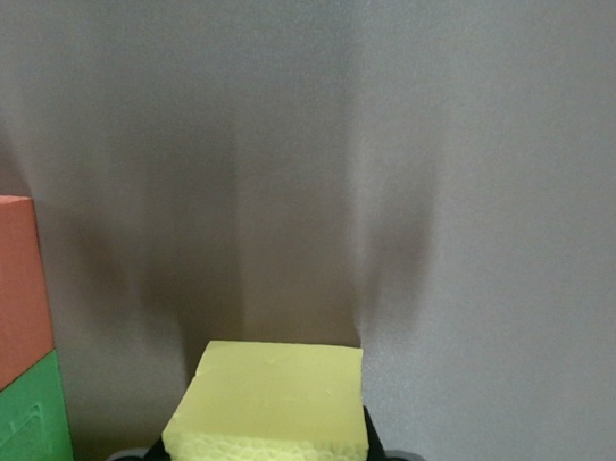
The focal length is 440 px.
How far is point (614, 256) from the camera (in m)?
0.16
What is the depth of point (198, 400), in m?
0.14
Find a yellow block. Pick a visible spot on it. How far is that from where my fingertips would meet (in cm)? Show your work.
Where the fingertips would meet: pixel (274, 443), depth: about 16.4 cm
Yellow block: pixel (265, 437), depth: about 12.0 cm
Forward = object depth - fingertip depth = 12.0 - 16.4 = -4.4 cm
Right of the fingertips: about 0.0 cm
Down from the fingertips: about -1.8 cm
Distance = sqrt(forward^2 + right^2 + down^2) = sqrt((-4.4)^2 + 0.0^2 + (-1.8)^2) = 4.8 cm
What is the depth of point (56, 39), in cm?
14.5
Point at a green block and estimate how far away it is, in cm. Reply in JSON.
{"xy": [17, 432], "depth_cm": 15.5}
